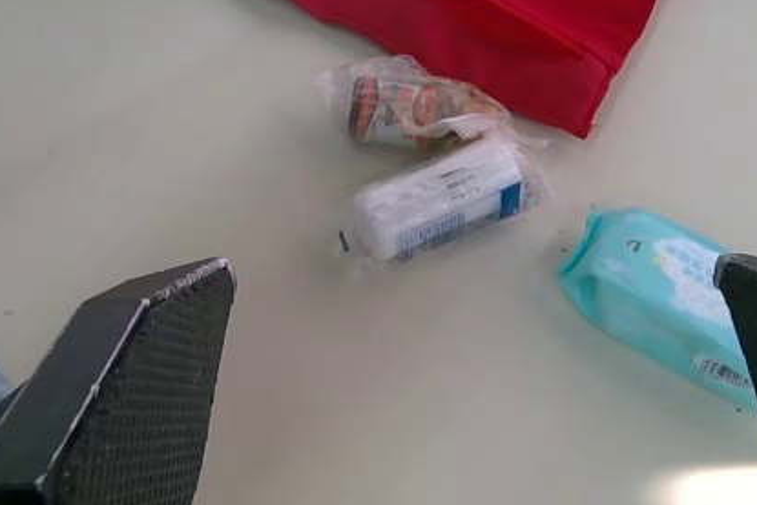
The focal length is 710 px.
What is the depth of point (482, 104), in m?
0.316
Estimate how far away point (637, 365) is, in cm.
26.8
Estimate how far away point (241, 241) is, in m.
0.286
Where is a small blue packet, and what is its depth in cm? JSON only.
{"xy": [639, 278], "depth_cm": 25.8}
